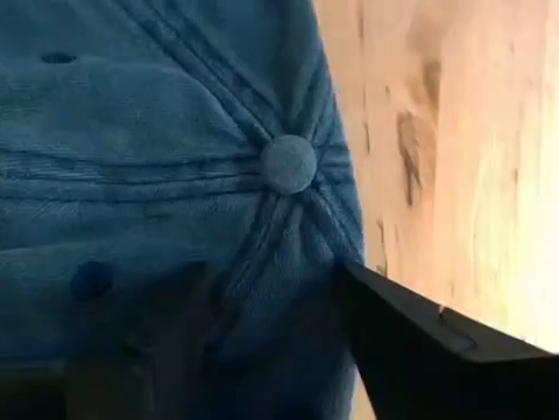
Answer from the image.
the move, not forward, that aims the claw at the top button located at (288, 163)? Use a full sentence.
Answer:
For a straight-on approach to the top button located at (288, 163), shift the end effector 0.3 centimetres to the right and 3.1 centimetres up.
how far do I still have to push forward to be even with the top button located at (288, 163)
Use a full sentence.
Answer:
Moving straight along its axis, the tool tip reaches the level of the top button located at (288, 163) after 0.9 centimetres.
